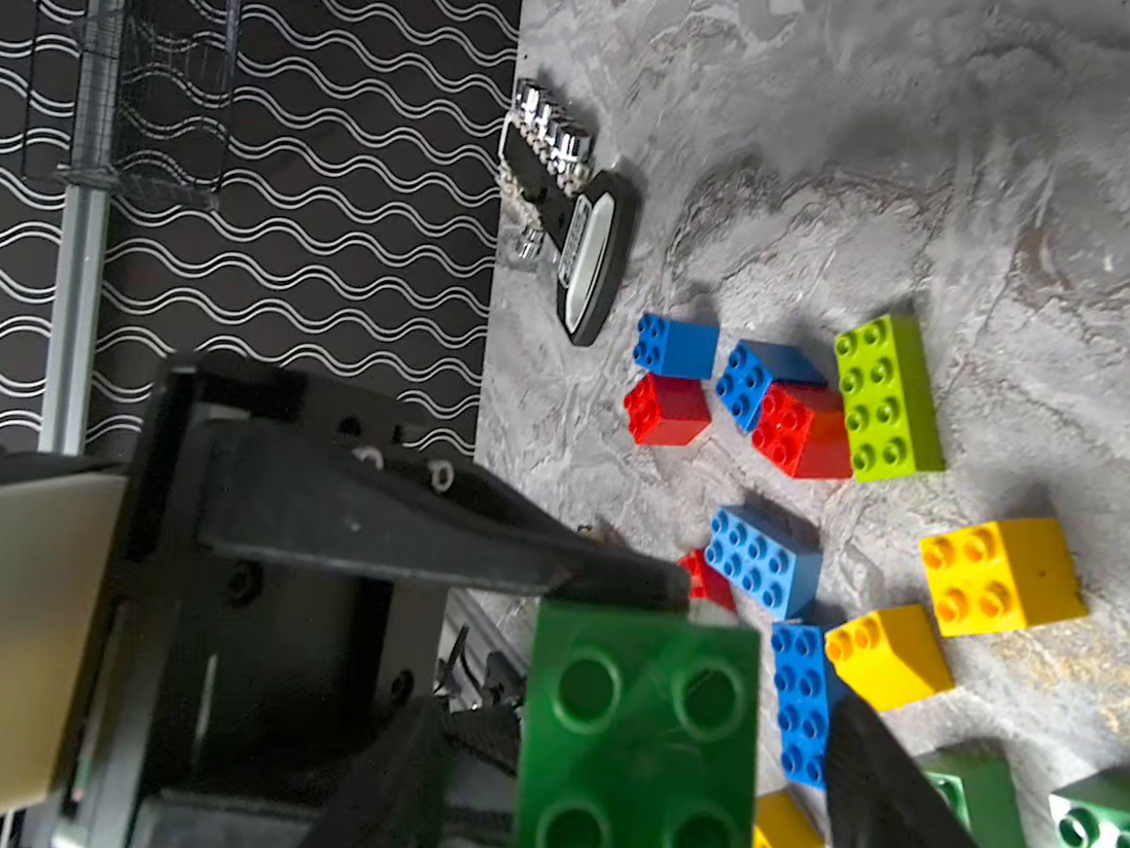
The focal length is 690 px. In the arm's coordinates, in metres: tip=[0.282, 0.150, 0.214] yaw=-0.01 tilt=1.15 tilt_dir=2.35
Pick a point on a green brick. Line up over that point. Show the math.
Green brick: at (637, 767)
Going straight down, the gripper lands at: (642, 744)
Error right in the image ~ 0.003 m
Error up in the image ~ -0.001 m
Image right, in the arm's axes = (cos(yaw), sin(yaw)) = (cos(-0.01), sin(-0.01)) = (1.000, -0.010)
Image up, in the arm's axes = (-sin(yaw), cos(yaw)) = (0.010, 1.000)
Move = error right * image right + error up * image up = 0.003 * (1.000, -0.010) + (-0.001) * (0.010, 1.000) = (0.003, -0.001) m
Goal = tip + move = (0.282, 0.150) + (0.003, -0.001) = (0.285, 0.149) m
Distance to move = sqrt(0.003**2 + (-0.001)**2) = 0.003 m
Already lined up (within 0.02 m)? 0.003 < 0.02, so yes
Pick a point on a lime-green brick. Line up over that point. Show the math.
Lime-green brick: at (884, 368)
Going straight down, the gripper lands at: (642, 744)
Error right in the image ~ -0.100 m (as if seen from straight overhead; perspective puts the point's pixel right of the landing spot)
Error up in the image ~ 0.089 m
Image right, in the arm's axes = (cos(yaw), sin(yaw)) = (cos(-0.01), sin(-0.01)) = (1.000, -0.010)
Image up, in the arm's axes = (-sin(yaw), cos(yaw)) = (0.010, 1.000)
Move = error right * image right + error up * image up = -0.100 * (1.000, -0.010) + 0.089 * (0.010, 1.000) = (-0.099, 0.090) m
Goal = tip + move = (0.282, 0.150) + (-0.099, 0.090) = (0.183, 0.240) m
Distance to move = sqrt((-0.099)**2 + 0.090**2) = 0.134 m
Already lined up (within 0.02 m)? 0.134 >= 0.02, so no
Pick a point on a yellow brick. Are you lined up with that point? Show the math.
Yellow brick: at (1000, 570)
Going straight down, the gripper lands at: (642, 744)
Error right in the image ~ -0.048 m (as if seen from straight overhead; perspective puts the point's pixel right of the landing spot)
Error up in the image ~ 0.016 m
Image right, in the arm's axes = (cos(yaw), sin(yaw)) = (cos(-0.01), sin(-0.01)) = (1.000, -0.010)
Image up, in the arm's axes = (-sin(yaw), cos(yaw)) = (0.010, 1.000)
Move = error right * image right + error up * image up = -0.048 * (1.000, -0.010) + 0.016 * (0.010, 1.000) = (-0.048, 0.016) m
Goal = tip + move = (0.282, 0.150) + (-0.048, 0.016) = (0.234, 0.166) m
Distance to move = sqrt((-0.048)**2 + 0.016**2) = 0.051 m
Lined up (within 0.02 m)? 0.051 >= 0.02, so no
